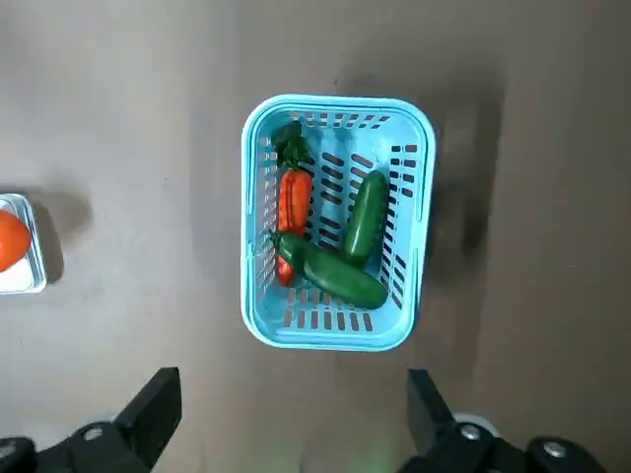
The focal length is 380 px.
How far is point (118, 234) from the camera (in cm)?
56.6
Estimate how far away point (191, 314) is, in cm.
59.3
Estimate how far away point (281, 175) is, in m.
0.531
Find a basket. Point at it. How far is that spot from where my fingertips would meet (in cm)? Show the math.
Where the fingertips would meet: at (295, 371), depth ≈ 15.6 cm
Basket: at (356, 137), depth ≈ 53.3 cm
Forward = object depth - fingertip depth = 53.3 - 15.6 = 37.7 cm
Right of the fingertips ≈ 6.4 cm
Down from the fingertips ≈ -19.5 cm
Straight-line distance = sqrt(forward^2 + right^2 + down^2) = sqrt(37.7^2 + 6.4^2 + (-19.5)^2) = 42.9 cm
